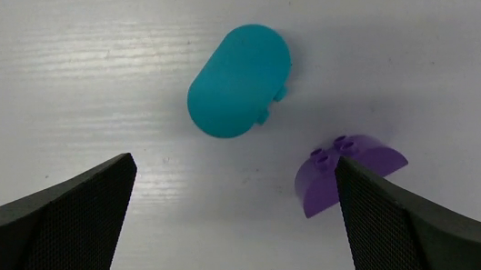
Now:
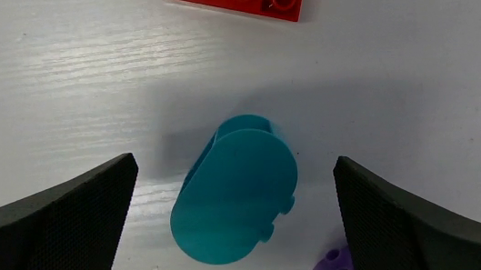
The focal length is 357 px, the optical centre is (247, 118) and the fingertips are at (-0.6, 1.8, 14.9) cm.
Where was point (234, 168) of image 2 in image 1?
[240, 53]
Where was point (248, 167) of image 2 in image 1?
[252, 54]
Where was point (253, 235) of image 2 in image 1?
[251, 114]
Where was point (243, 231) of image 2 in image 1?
[244, 108]
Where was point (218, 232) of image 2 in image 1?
[225, 107]
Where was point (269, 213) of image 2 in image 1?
[266, 96]
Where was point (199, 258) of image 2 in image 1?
[208, 131]
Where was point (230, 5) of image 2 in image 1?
out of view
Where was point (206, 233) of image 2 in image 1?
[215, 107]
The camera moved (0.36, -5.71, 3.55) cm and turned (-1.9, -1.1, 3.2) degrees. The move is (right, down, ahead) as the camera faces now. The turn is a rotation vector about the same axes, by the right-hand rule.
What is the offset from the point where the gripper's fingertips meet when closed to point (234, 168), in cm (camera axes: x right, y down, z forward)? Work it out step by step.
Match in image 1: (240, 53)
Lens distortion: small
Without the rotation = (240, 53) rotated by (1.9, 1.1, -3.2) degrees = (243, 41)
Disparity in y = 41 − 168 = -127 px
Pixels from centre = 41 − 118 = -77 px
Depth = (focal length × move down − pixels from centre × move ahead) ÷ disparity = (357 × (-5.71) − (-77) × 3.55) ÷ (-127) = (-2038.47 − (-273.35)) ÷ (-127) = -1765.12 ÷ (-127) = 13.9 cm
Right of the camera = (x − centre x) × depth ÷ focal length = (234 − 247) × 13.9 ÷ 357 = -0.5 cm
Down from the camera = (y − centre y) × depth ÷ focal length = (168 − 118) × 13.9 ÷ 357 = 1.9 cm
From the fingertips = (right, down, depth) − fingertips = (-0.5, 1.9, 13.9) − (-0.6, 1.8, 14.9) = (0.1, 0.1, -1.0) cm
Would the fingertips close on that exact spot? yes
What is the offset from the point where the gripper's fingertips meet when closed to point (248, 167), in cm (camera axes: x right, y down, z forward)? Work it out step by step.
Match in image 1: (252, 54)
Lens distortion: small
Without the rotation = (252, 54) rotated by (1.9, 1.1, -3.2) degrees = (255, 41)
Disparity in y = 41 − 167 = -126 px
Pixels from centre = 41 − 118 = -77 px
Depth = (focal length × move down − pixels from centre × move ahead) ÷ disparity = (357 × (-5.71) − (-77) × 3.55) ÷ (-126) = (-2038.47 − (-273.35)) ÷ (-126) = -1765.12 ÷ (-126) = 14.0 cm
Right of the camera = (x − centre x) × depth ÷ focal length = (248 − 247) × 14.0 ÷ 357 = 0.0 cm
Down from the camera = (y − centre y) × depth ÷ focal length = (167 − 118) × 14.0 ÷ 357 = 1.9 cm
From the fingertips = (right, down, depth) − fingertips = (0.0, 1.9, 14.0) − (-0.6, 1.8, 14.9) = (0.6, 0.1, -0.9) cm
Would the fingertips close on that exact spot? yes
